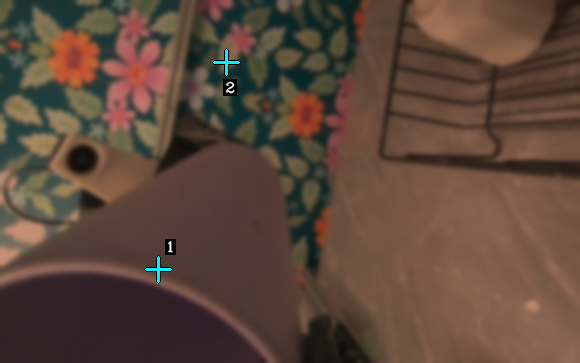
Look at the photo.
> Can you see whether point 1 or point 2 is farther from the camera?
Point 2.
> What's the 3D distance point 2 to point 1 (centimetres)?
~74.7 cm.
